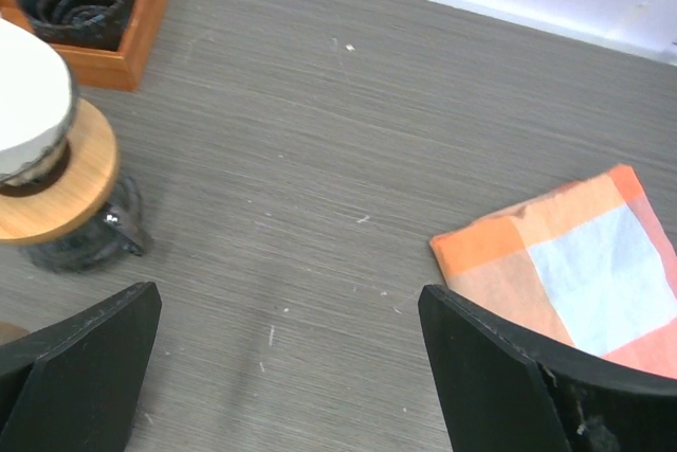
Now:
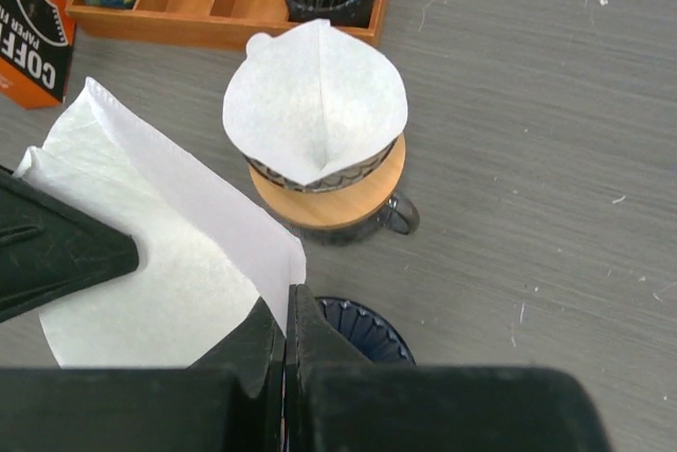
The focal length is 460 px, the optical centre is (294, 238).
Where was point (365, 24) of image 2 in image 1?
[114, 48]
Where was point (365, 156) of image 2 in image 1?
[11, 145]
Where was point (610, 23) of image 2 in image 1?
[355, 66]
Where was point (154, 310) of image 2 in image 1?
out of view
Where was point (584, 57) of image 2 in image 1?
[334, 93]
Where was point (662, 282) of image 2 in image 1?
[401, 295]
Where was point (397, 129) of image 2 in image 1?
[52, 119]
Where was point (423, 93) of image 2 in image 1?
[184, 120]
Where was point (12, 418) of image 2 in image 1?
on the gripper
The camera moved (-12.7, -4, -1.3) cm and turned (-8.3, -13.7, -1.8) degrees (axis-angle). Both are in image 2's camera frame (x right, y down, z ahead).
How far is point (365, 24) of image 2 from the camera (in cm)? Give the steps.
In image 1: (114, 48)
Lens distortion: small
With the camera's turn undone = (114, 48) rotated by (8.3, 13.7, 1.8) degrees = (231, -25)
Parallax in x = 231 - 365 = -134 px
Pixels from centre = 231 - 294 = -63 px
Depth = (focal length × move right - pixels from centre × move ahead) / parallax = (460 × (-12.7) - (-63) × (-1.3)) / (-134) = (-5842 - 81.9) / (-134) = -5923.9 / (-134) = 44.2 cm
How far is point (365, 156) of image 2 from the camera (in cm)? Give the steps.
In image 1: (11, 145)
Lens distortion: small
With the camera's turn undone = (11, 145) rotated by (8.3, 13.7, 1.8) degrees = (142, 80)
Parallax in x = 142 - 365 = -223 px
Pixels from centre = 142 - 294 = -152 px
Depth = (focal length × move right - pixels from centre × move ahead) / parallax = (460 × (-12.7) - (-152) × (-1.3)) / (-223) = (-5842 - 197.6) / (-223) = -6039.6 / (-223) = 27.1 cm
